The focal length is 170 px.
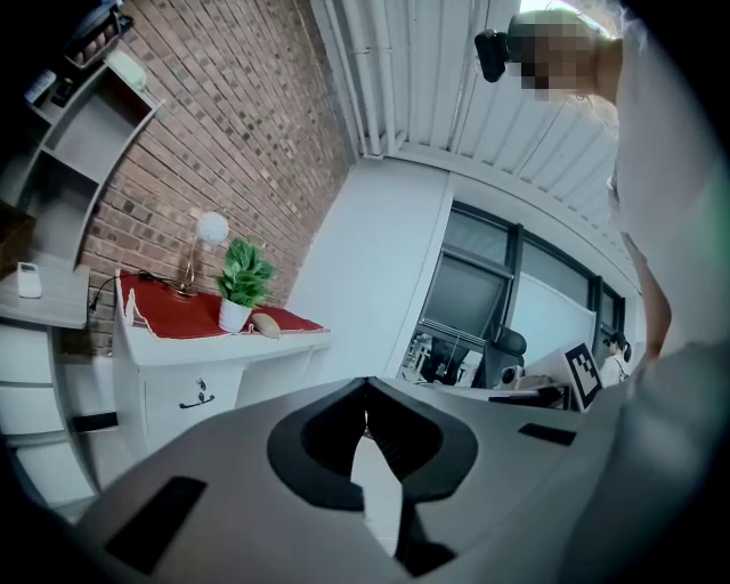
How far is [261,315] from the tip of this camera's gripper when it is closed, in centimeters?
68.7

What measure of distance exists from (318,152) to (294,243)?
0.79m

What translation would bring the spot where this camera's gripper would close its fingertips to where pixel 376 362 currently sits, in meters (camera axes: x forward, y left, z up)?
(1.199, -0.093, -0.491)

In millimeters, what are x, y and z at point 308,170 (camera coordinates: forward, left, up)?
(1151, 434, 960)

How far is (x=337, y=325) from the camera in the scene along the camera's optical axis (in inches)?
55.25

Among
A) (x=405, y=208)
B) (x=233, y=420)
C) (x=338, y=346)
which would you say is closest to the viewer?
(x=233, y=420)

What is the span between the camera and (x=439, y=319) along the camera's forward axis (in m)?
1.66

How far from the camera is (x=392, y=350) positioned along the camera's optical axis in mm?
1311

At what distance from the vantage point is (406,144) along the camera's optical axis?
1.58 m

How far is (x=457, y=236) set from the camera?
1.85m

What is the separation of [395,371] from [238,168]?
166.8 cm

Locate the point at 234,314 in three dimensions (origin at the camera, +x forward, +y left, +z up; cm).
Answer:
(46.0, 40.0, -6.5)

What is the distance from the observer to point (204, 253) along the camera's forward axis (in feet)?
2.24

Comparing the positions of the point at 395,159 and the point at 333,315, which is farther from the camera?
the point at 395,159

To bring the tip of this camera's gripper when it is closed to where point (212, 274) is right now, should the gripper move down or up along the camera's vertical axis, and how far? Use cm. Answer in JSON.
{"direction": "up", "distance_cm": 15.7}

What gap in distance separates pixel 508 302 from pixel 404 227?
1.32m

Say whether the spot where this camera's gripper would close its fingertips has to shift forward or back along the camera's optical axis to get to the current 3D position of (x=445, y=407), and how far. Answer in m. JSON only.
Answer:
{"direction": "back", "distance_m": 0.044}

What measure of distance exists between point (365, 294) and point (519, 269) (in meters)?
1.70

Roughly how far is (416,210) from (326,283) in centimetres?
109.4

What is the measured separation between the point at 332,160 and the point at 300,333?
60.08 inches

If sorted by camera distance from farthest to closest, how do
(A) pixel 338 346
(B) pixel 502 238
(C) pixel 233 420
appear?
(B) pixel 502 238 → (A) pixel 338 346 → (C) pixel 233 420

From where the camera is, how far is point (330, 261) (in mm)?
1527

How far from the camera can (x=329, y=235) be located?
5.208ft

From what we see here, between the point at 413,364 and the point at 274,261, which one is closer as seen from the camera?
the point at 274,261

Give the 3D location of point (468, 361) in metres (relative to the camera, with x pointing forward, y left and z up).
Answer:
(1.760, -1.208, -0.789)

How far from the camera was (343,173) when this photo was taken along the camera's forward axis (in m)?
1.62
